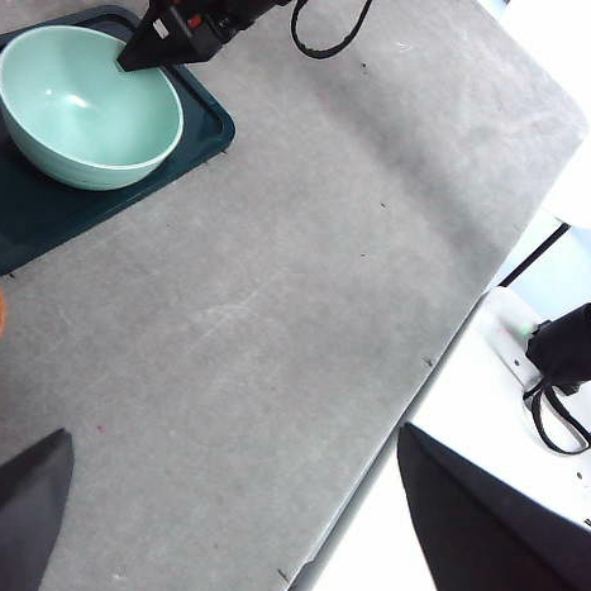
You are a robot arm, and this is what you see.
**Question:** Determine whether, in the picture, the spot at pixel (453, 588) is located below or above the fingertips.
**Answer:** below

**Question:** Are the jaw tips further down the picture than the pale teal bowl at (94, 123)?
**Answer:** yes

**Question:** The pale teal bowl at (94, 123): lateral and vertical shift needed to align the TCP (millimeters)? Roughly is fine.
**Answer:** left by 109, then up by 47

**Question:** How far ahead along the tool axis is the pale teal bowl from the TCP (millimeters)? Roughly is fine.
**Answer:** 352

